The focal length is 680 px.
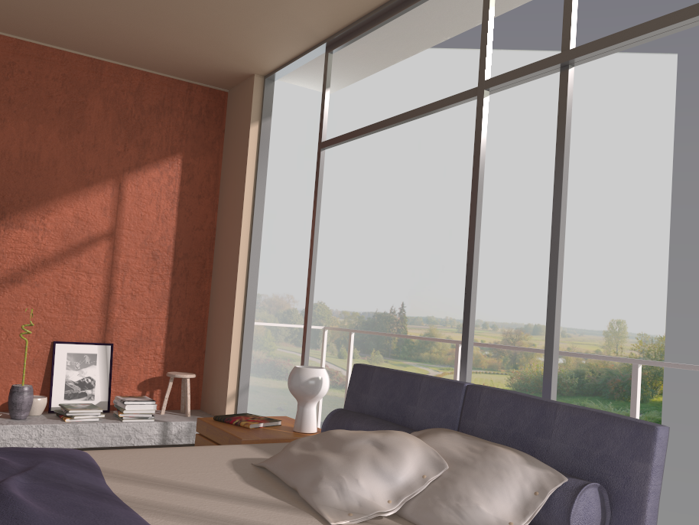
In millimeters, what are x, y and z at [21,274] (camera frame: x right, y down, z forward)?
(-2539, 92, 5254)

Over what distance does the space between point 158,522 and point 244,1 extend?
3463mm

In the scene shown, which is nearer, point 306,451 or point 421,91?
point 306,451

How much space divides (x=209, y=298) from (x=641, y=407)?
18.7 metres

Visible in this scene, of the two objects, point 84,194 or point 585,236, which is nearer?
point 84,194

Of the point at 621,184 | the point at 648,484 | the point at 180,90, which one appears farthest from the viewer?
the point at 621,184

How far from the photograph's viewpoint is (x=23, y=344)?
17.2 ft

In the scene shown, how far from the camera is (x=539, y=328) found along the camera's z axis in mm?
21659

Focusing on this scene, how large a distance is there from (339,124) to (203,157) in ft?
57.2

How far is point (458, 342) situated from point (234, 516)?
8.93ft

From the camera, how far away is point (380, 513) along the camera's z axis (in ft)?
6.87

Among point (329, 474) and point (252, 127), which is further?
point (252, 127)

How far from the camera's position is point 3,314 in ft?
17.0

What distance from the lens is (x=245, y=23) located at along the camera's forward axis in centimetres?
473

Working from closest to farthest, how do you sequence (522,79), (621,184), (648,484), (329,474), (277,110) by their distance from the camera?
(648,484) < (329,474) < (522,79) < (621,184) < (277,110)

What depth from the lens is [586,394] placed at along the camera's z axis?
2131cm

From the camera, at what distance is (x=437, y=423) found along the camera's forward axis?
9.12 ft

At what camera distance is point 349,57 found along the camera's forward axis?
5219 mm

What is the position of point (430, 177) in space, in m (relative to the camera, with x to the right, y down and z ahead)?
(2.70, -2.80, 22.53)

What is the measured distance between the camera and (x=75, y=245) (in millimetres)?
5467

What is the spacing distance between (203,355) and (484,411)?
3.89 metres

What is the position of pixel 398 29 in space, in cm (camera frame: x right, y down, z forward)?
(34, -159, 465)

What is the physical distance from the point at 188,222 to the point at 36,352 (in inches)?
64.0
